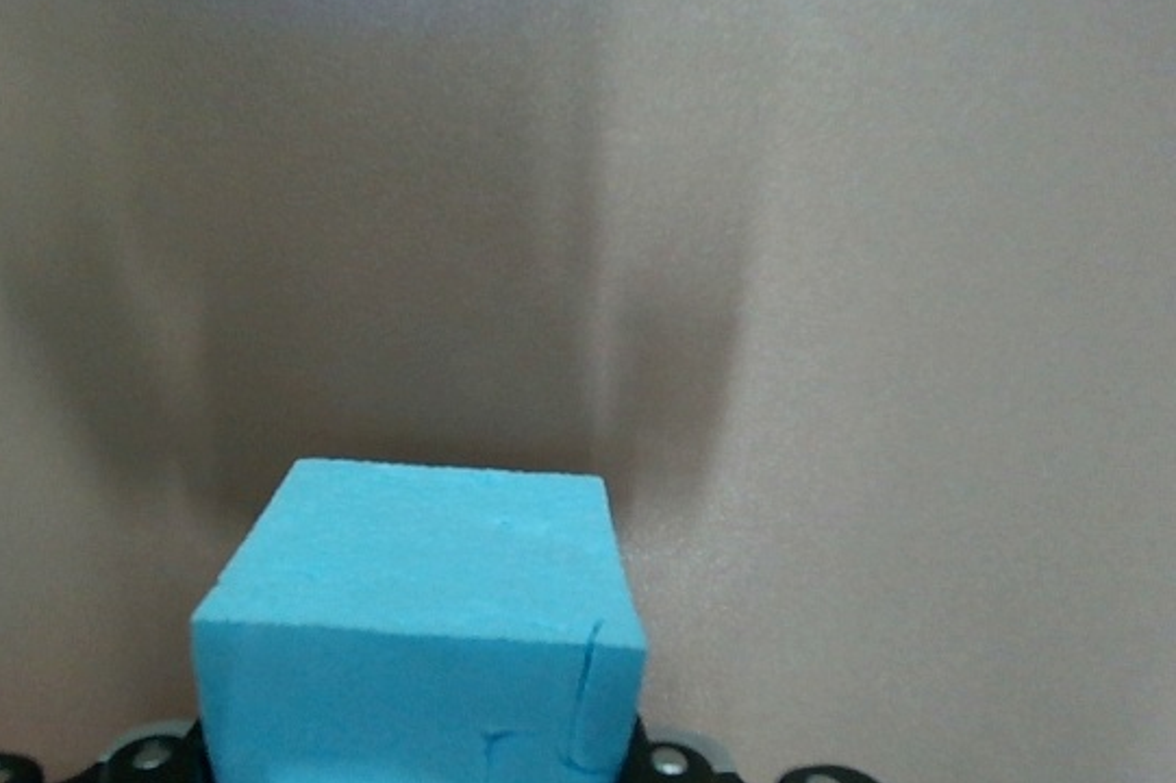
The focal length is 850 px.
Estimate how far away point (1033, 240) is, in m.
0.15
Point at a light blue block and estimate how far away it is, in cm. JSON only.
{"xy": [420, 642], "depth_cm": 10.7}
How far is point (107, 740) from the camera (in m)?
0.20
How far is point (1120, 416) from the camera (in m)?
0.16
